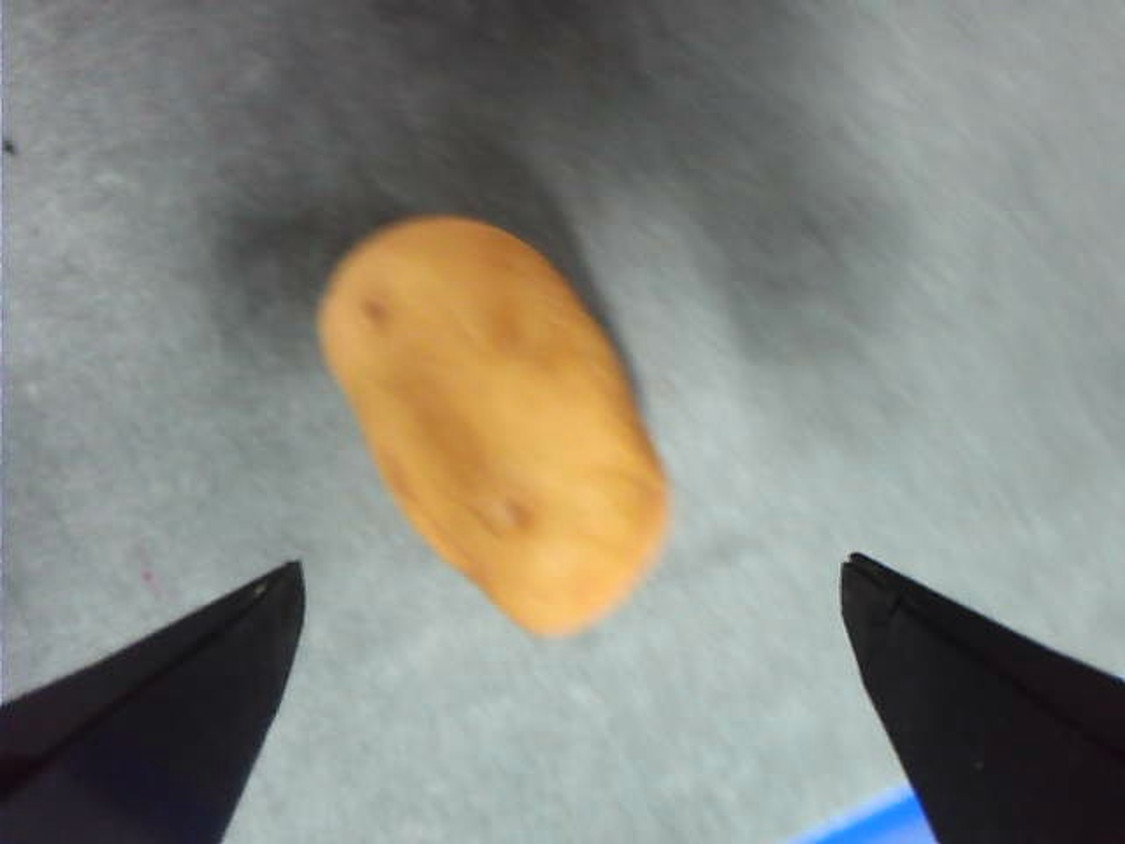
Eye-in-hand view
| physical length of the tan potato | 92 mm. |
| estimated width of the tan potato | 55 mm. |
| lens-to-tan potato distance | 153 mm. |
